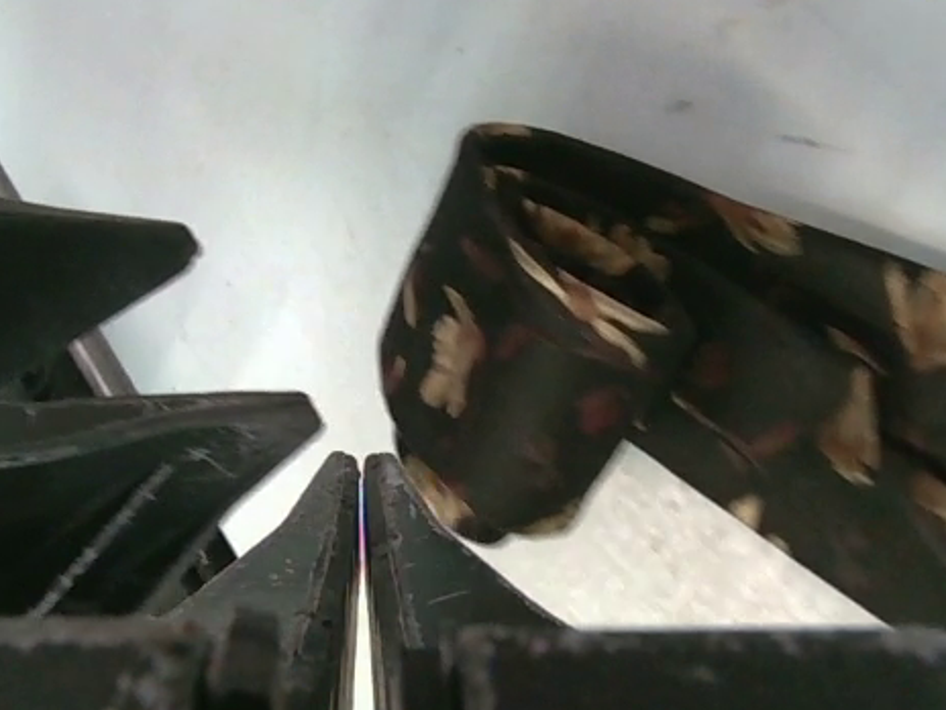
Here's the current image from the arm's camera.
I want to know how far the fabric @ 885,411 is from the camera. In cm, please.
around 19.7 cm

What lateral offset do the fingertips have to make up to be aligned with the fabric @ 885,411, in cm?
right: 11.9 cm

